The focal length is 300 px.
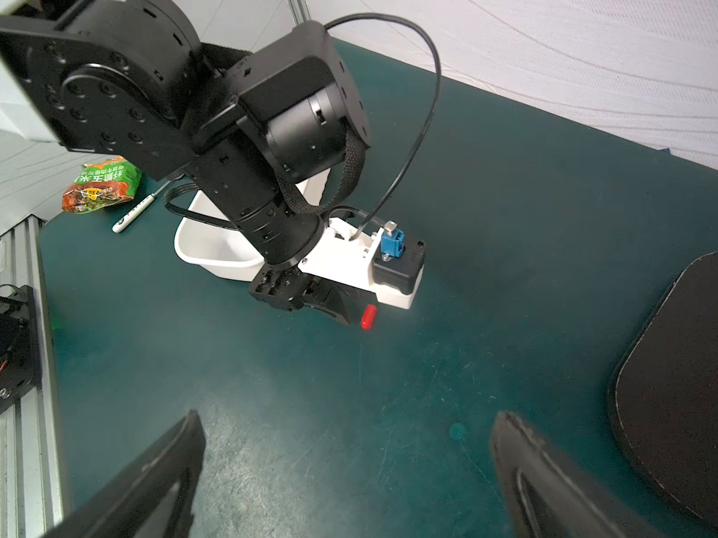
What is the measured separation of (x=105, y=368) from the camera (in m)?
0.382

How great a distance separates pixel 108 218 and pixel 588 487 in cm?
72.1

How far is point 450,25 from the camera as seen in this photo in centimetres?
49.8

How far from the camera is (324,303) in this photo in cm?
25.2

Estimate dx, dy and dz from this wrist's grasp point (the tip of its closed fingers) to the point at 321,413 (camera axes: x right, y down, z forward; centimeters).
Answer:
(-3.3, 8.7, 21.2)

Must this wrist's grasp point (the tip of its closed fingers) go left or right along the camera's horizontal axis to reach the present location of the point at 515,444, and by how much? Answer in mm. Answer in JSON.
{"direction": "right", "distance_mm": 46}

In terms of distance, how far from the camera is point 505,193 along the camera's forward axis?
0.403 metres

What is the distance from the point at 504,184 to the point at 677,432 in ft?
0.918

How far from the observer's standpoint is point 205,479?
0.296 meters

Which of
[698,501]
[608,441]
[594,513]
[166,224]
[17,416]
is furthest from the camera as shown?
[166,224]

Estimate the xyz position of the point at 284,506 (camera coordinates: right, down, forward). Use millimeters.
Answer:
(-68, 201, 274)

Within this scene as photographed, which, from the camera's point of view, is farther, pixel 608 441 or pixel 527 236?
pixel 527 236

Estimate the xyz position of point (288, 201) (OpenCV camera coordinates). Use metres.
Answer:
(-0.050, -0.044, 0.210)

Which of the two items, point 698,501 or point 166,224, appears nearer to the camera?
point 698,501

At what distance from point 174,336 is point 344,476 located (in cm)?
27.2

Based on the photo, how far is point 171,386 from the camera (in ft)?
1.154

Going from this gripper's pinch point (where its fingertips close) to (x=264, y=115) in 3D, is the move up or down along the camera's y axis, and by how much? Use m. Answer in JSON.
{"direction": "up", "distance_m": 0.129}

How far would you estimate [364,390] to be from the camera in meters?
0.311

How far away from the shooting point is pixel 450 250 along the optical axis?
37.5cm

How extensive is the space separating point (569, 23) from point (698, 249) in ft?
0.945

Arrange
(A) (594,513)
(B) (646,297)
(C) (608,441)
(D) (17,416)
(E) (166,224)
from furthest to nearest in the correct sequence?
(E) (166,224) → (D) (17,416) → (B) (646,297) → (C) (608,441) → (A) (594,513)

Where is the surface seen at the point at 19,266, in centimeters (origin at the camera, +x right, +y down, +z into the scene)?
(-62.1, -0.4, 51.6)

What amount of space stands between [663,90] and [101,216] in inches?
34.32

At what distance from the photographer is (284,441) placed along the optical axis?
30.0 cm

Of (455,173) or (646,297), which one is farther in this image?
(455,173)

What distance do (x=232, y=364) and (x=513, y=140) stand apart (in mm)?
475

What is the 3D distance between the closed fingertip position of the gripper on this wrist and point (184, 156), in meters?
0.156
